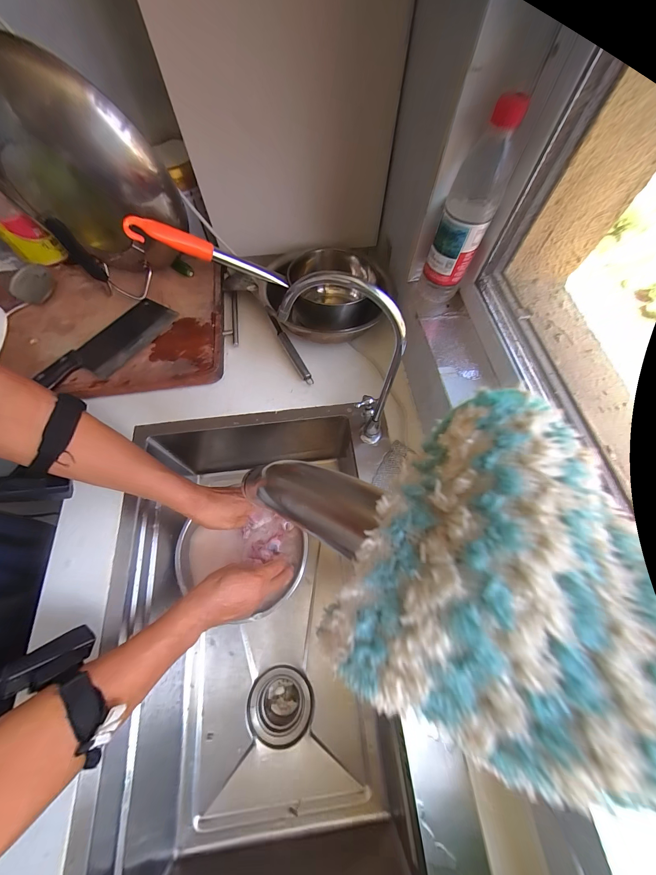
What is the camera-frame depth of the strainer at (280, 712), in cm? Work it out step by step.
Edges: (280, 664), (280, 749)
True size across the view ≈ 16.0 cm
Size in pixels = 749 − 664 = 85 px
Focal length ≈ 290 px
Depth = focal length × true size ÷ size in pixels = 290 × 16.0 ÷ 85 = 54.6 cm
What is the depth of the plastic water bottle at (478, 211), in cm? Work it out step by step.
Edges: (518, 91), (428, 306)
True size across the view ≈ 31.6 cm
Size in pixels = √((518 − 428)² + (306 − 91)²) = 233 px
Depth = focal length × true size ÷ size in pixels = 290 × 31.6 ÷ 233 = 39.3 cm
